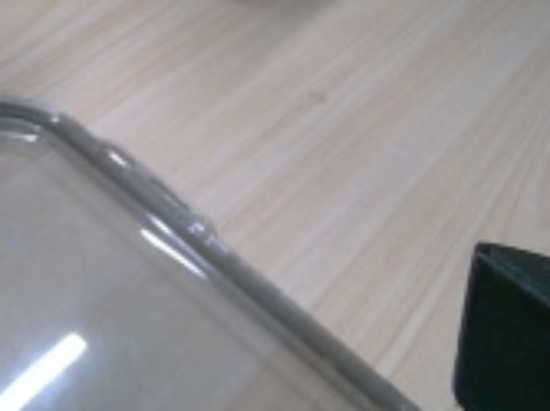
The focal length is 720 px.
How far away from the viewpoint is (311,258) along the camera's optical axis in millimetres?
204

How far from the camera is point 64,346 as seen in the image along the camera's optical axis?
160mm

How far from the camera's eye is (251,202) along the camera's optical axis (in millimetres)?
208

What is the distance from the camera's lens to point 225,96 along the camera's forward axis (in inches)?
9.06

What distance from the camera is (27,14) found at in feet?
0.726

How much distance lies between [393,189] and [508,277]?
0.467 feet

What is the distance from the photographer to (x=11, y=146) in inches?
7.34

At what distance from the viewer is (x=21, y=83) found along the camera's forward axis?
20.3 centimetres

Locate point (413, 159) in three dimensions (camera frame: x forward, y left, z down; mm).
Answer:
(243, -42, -14)

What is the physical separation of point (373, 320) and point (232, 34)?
11.0 centimetres

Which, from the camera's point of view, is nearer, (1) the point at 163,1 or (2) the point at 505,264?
(2) the point at 505,264

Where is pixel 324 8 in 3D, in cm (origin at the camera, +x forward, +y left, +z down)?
(27.6, -1.7, -7.3)

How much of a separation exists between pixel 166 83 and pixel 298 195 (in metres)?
0.054

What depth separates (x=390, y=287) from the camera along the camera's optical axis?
208mm

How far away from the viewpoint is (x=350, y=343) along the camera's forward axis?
0.192m

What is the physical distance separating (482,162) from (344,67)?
0.182 feet

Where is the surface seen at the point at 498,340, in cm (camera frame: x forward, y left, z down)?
(9.2, -2.6, 1.6)

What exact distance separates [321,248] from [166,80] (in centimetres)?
7.2

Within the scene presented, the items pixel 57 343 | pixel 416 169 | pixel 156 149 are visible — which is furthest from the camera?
pixel 416 169

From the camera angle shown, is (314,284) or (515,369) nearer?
(515,369)

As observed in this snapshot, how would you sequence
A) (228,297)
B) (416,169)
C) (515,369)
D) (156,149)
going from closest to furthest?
(515,369) → (228,297) → (156,149) → (416,169)

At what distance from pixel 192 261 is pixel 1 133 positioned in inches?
2.51

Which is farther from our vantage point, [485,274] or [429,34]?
[429,34]
